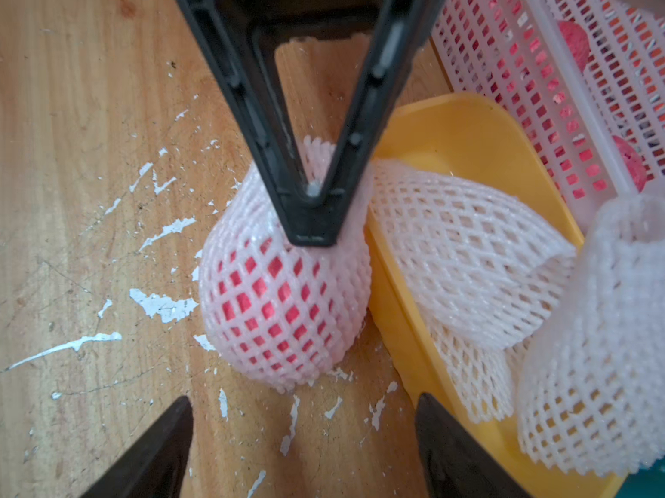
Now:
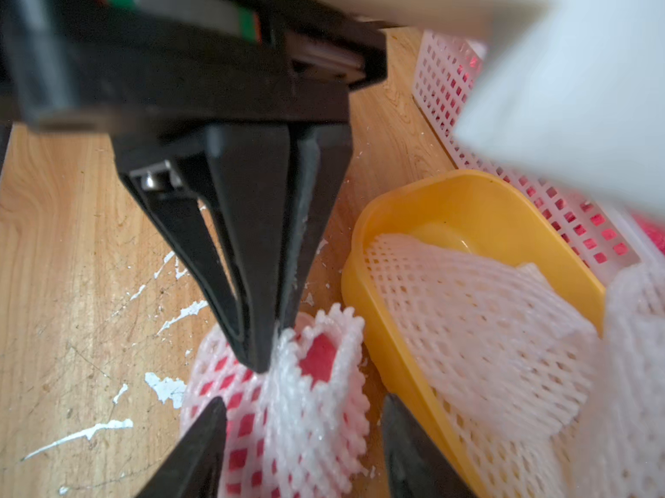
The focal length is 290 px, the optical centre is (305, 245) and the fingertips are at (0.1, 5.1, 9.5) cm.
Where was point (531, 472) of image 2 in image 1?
[487, 374]
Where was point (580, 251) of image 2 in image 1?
[561, 186]
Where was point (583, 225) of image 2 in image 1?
[570, 160]
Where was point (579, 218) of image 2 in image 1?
[568, 152]
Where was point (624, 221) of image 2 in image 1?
[611, 155]
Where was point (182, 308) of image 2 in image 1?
[164, 225]
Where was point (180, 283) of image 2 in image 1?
[160, 199]
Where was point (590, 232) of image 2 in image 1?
[575, 167]
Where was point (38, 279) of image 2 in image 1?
out of view
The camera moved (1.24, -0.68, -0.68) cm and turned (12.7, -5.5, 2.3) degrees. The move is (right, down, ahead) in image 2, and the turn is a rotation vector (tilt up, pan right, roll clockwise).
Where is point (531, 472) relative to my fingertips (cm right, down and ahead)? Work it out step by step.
In image 1: (487, 374)
Lens distortion: small
Without the rotation = (487, 374) rotated by (-12.7, 5.5, -2.3) degrees = (567, 465)
Disparity in x = 567 - 531 = 36 px
Pixels from centre = 567 - 305 = 262 px
Depth = (focal length * move right - pixels from centre * move ahead) / disparity = (290 * 1.24 - 262 * (-0.68)) / 36 = (359.6 - (-178.16)) / 36 = 537.76 / 36 = 14.9 cm
Right of the camera ~ 11.6 cm
Down from the camera ~ 10.9 cm
From the fingertips = (right, down, depth) - fingertips = (11.6, 10.9, 14.9) - (0.1, 5.1, 9.5) = (11.5, 5.8, 5.4) cm
Between the fingers? no
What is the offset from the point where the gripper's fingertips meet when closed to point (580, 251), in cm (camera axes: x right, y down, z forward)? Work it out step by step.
In image 1: (561, 186)
Lens distortion: small
Without the rotation = (561, 186) rotated by (-12.7, 5.5, -2.3) degrees = (606, 237)
Disparity in x = 606 - 580 = 26 px
Pixels from centre = 606 - 305 = 301 px
Depth = (focal length * move right - pixels from centre * move ahead) / disparity = (290 * 1.24 - 301 * (-0.68)) / 26 = (359.6 - (-204.68)) / 26 = 564.28 / 26 = 21.7 cm
Right of the camera = (x - centre x) * depth / focal length = (580 - 305) * 21.7 / 290 = 20.6 cm
Down from the camera = (y - centre y) * depth / focal length = (251 - 245) * 21.7 / 290 = 0.4 cm
From the fingertips = (right, down, depth) - fingertips = (20.6, 0.4, 21.7) - (0.1, 5.1, 9.5) = (20.5, -4.7, 12.2) cm
Between the fingers? no
